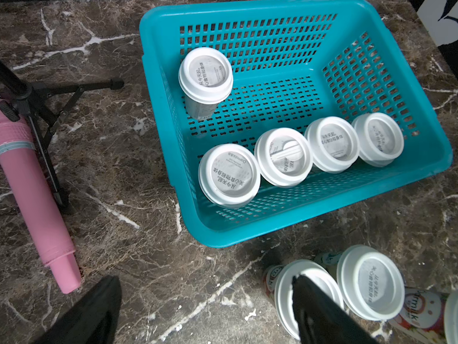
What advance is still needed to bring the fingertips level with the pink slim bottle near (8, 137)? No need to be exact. Approx. 0.16 m.
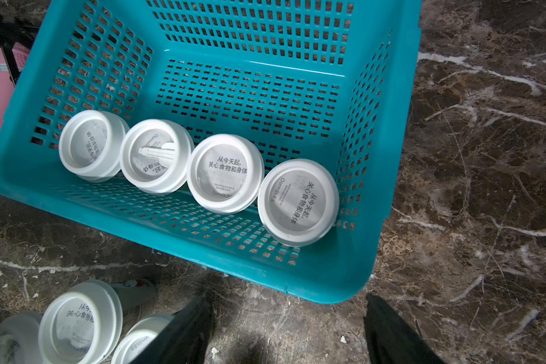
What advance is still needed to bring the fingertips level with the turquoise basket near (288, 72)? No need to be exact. Approx. 0.25 m.
